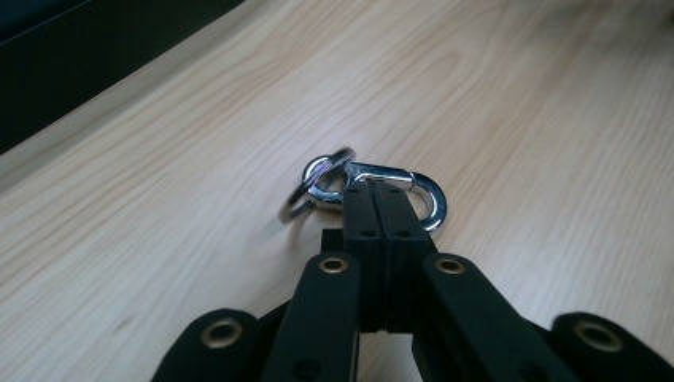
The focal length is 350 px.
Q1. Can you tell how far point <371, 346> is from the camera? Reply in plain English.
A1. The z-distance from the camera to point <371, 346> is 3.8 inches.

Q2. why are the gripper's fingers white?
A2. They aren't, they're black.

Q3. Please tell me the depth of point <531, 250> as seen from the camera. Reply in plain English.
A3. The z-distance from the camera to point <531, 250> is 4.4 inches.

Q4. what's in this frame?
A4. A black gripper is over a shiny metal snap hook with a ring on it, lying on a light wood-grain surface.

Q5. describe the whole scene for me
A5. The view looks down past a black jointed gripper with brass-colored pivots, its fingertips together over a chrome clip with a ring. The clip lies on a pale wood-grain surface. A dark area fills the top left corner, and the rest of the surface is mostly clear.

